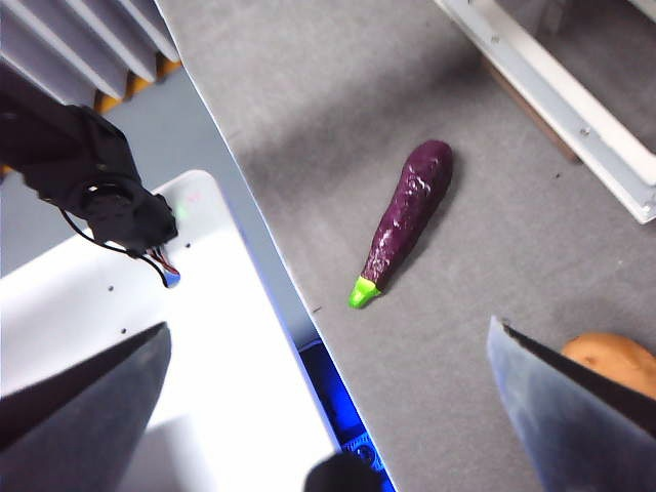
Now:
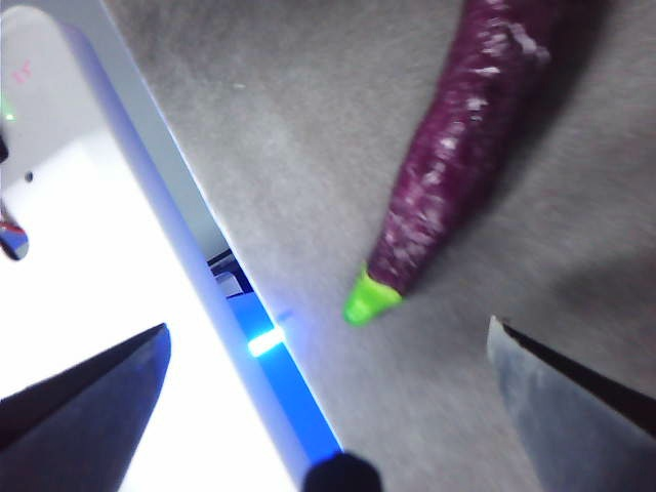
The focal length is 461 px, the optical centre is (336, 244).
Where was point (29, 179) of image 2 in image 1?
[187, 247]
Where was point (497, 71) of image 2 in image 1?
[411, 193]
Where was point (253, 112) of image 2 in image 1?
[309, 215]
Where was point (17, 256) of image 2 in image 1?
[171, 286]
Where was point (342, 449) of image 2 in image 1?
[344, 379]
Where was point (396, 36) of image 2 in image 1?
[375, 186]
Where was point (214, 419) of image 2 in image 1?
[273, 369]
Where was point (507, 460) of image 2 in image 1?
[429, 375]
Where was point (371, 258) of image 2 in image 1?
[362, 270]
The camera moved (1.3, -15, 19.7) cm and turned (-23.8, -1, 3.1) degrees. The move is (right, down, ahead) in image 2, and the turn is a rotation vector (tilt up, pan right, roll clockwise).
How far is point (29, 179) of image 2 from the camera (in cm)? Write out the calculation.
Same point in image 1: (187, 247)
Lens distortion: small
With the camera's turn undone = (187, 247) rotated by (23.8, 1, -3.1) degrees = (179, 54)
Parallax in x = 179 − 29 = 150 px
Pixels from centre = 179 − 336 = -157 px
Depth = (focal length × move right − pixels from centre × move ahead) ÷ parallax = (461 × 1.3 − (-157) × 19.7) ÷ 150 = (599.3 − (-3092.9)) ÷ 150 = 3692.2 ÷ 150 = 24.6 cm
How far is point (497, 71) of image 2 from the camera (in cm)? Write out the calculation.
Same point in image 1: (411, 193)
Lens distortion: small
With the camera's turn undone = (411, 193) rotated by (23.8, 1, -3.1) degrees = (422, -29)
Parallax in y = -29 − 71 = -100 px
Pixels from centre = -29 − 244 = -273 px
Depth = (focal length × move down − pixels from centre × move ahead) ÷ parallax = (461 × (-15) − (-273) × 19.7) ÷ (-100) = (-6915 − (-5378.1)) ÷ (-100) = -1536.9 ÷ (-100) = 15.4 cm
